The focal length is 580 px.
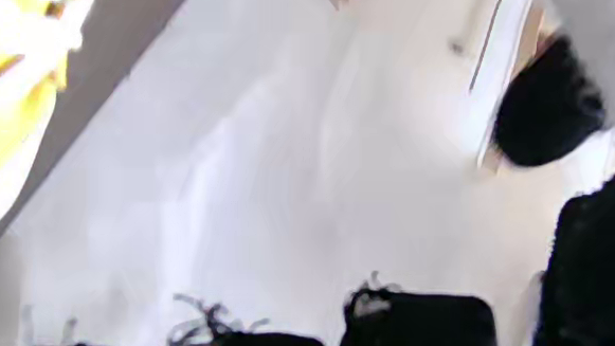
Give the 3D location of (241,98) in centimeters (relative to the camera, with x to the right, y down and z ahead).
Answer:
(-5.9, -6.5, 54.1)

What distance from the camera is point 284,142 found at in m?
0.540

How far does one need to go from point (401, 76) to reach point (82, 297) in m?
0.373

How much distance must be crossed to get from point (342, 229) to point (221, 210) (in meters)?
0.113

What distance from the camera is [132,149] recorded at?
0.494m

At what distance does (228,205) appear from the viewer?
1.651 feet

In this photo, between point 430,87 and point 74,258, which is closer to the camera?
point 74,258

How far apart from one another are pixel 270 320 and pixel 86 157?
7.91 inches

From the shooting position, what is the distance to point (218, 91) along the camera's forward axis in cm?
53.7

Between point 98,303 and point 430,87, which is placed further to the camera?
point 430,87

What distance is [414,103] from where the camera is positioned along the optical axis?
1.989 ft

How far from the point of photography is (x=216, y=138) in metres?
0.521

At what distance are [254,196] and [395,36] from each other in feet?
0.772

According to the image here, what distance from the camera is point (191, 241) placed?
48.4cm

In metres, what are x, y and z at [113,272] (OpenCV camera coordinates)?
(-0.153, 0.079, 0.453)

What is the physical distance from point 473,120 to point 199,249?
328mm

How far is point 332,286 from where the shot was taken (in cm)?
51.2

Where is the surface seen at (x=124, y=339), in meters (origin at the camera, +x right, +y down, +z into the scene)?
(-0.142, 0.130, 0.438)

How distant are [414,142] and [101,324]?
1.124 feet

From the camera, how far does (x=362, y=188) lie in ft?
1.819
